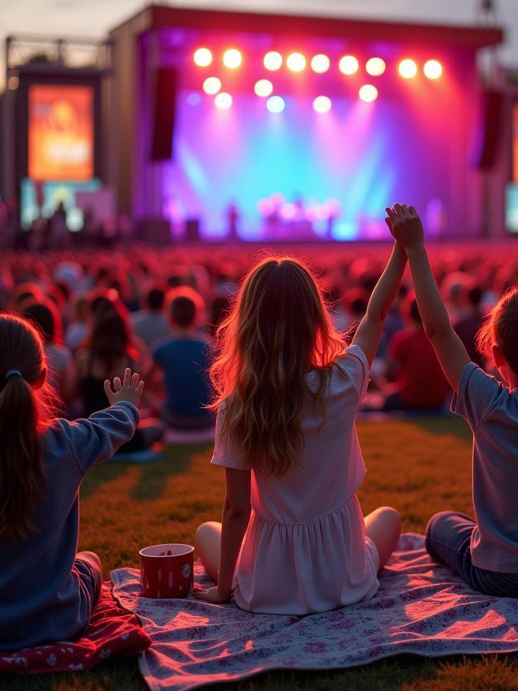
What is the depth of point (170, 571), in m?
2.871
